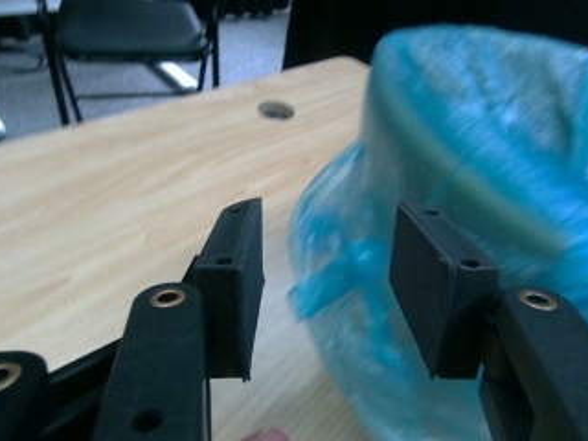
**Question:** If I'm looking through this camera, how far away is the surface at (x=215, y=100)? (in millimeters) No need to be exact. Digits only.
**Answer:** 526

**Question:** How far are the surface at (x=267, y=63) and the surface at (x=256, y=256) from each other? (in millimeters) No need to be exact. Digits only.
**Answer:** 2138

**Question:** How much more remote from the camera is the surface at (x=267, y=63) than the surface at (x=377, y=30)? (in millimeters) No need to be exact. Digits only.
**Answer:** 596

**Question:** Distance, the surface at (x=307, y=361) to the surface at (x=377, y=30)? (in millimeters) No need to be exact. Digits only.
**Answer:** 1462

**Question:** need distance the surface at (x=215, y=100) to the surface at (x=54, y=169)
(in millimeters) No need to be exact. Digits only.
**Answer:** 223

